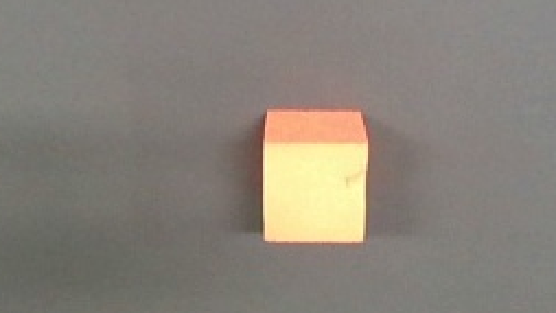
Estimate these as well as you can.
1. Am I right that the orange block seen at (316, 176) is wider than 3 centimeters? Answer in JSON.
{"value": true}
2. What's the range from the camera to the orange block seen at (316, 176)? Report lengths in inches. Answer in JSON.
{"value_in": 20}
